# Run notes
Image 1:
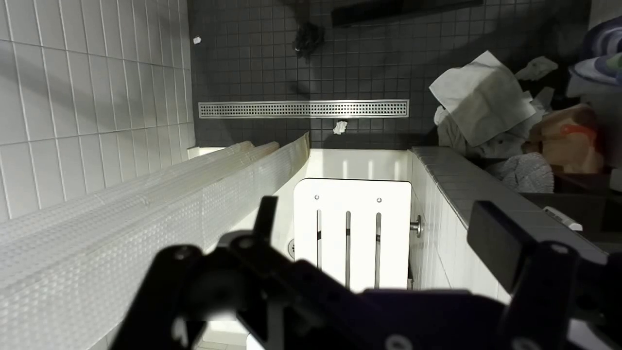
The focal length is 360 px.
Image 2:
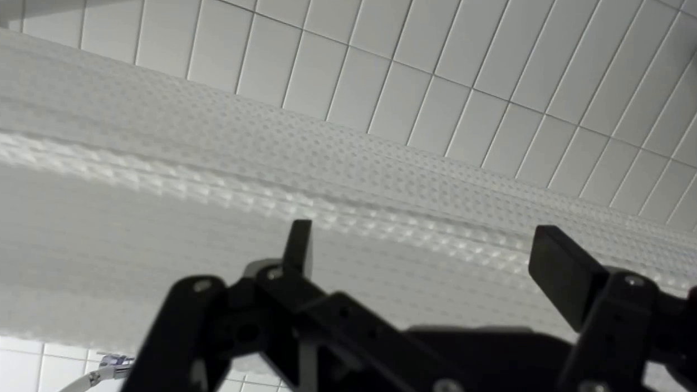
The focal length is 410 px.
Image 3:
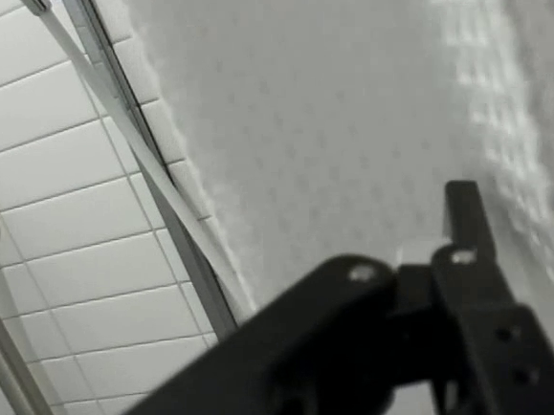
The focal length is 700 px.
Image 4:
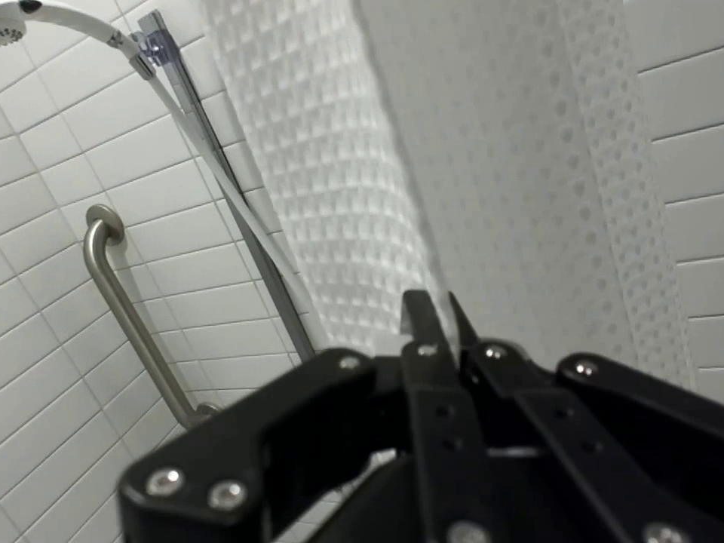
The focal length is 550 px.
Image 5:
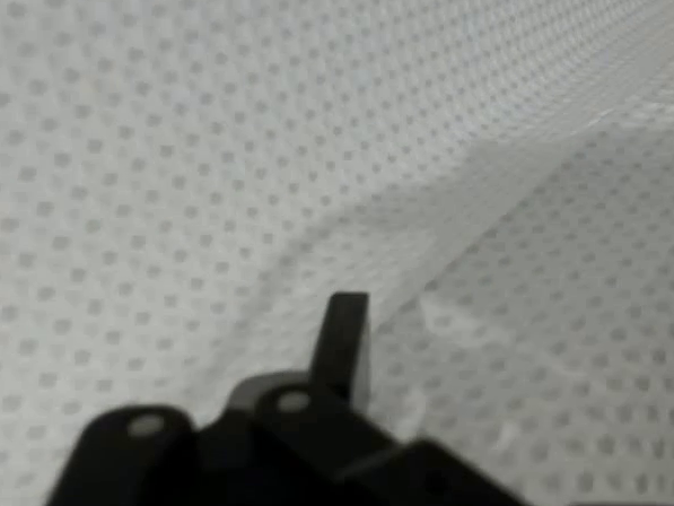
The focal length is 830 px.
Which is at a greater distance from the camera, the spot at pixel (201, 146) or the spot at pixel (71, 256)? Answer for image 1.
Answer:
the spot at pixel (201, 146)
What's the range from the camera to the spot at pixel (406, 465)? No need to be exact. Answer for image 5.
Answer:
0.1 m
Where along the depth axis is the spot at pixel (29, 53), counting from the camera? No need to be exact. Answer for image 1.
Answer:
0.9 m
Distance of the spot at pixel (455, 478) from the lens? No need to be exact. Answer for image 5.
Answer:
0.1 m
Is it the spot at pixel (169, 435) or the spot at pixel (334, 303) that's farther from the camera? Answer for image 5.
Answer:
the spot at pixel (334, 303)
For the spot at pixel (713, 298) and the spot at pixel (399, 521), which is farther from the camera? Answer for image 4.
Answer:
the spot at pixel (713, 298)
